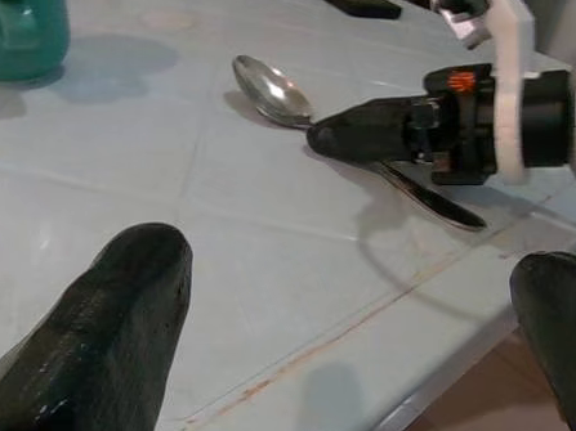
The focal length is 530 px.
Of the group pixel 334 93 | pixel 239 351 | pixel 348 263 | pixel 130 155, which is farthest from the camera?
pixel 334 93

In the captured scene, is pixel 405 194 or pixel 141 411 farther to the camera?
pixel 405 194

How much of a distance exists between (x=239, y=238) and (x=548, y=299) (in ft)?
0.542

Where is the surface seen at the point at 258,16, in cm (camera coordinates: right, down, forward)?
(-2.9, -19.9, 52.9)

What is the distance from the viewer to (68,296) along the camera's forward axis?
0.236ft

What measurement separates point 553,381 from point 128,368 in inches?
2.68

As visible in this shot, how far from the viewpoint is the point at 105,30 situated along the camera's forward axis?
427 mm

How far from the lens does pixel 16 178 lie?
0.253 m

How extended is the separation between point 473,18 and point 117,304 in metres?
0.228

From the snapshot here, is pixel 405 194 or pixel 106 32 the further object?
pixel 106 32

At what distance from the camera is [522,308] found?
0.322 feet

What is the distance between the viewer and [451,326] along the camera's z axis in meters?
0.215

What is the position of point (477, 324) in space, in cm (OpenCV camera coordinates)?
(8.2, 4.7, 21.9)

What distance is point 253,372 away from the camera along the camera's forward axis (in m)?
0.184

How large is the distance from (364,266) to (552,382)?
152mm

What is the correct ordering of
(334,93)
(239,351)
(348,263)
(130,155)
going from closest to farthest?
(239,351)
(348,263)
(130,155)
(334,93)

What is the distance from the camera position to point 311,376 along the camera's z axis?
0.186 meters

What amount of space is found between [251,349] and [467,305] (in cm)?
9.9

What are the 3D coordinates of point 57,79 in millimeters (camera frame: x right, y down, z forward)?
(-146, -86, 343)

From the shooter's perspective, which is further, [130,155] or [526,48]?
[130,155]

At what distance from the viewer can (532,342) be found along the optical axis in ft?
0.304

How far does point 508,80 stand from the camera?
241 mm

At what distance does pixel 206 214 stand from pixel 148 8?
0.320 metres
